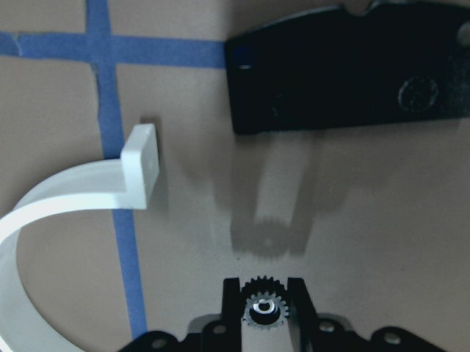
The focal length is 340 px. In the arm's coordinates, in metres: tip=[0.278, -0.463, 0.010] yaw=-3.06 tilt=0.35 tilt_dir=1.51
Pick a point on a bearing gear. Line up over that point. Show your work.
Bearing gear: at (263, 295)
Where the gripper would land: (263, 299)
Gap right in the image ≈ 0.000 m
Gap up in the image ≈ 0.008 m
Image right, in the arm's axes = (cos(yaw), sin(yaw)) = (cos(-3.06), sin(-3.06)) = (-0.997, -0.082)
Image up, in the arm's axes = (-sin(yaw), cos(yaw)) = (0.082, -0.997)
Move = gap right × image right + gap up × image up = 0.000 × (-0.997, -0.082) + 0.008 × (0.082, -0.997) = (0.001, -0.008) m
Target = tip + move = (0.278, -0.463) + (0.001, -0.008) = (0.279, -0.471) m
Length of the move = √(0.001² + (-0.008)²) = 0.008 m
Already lined up (within 0.02 m)? 0.008 < 0.02, so yes
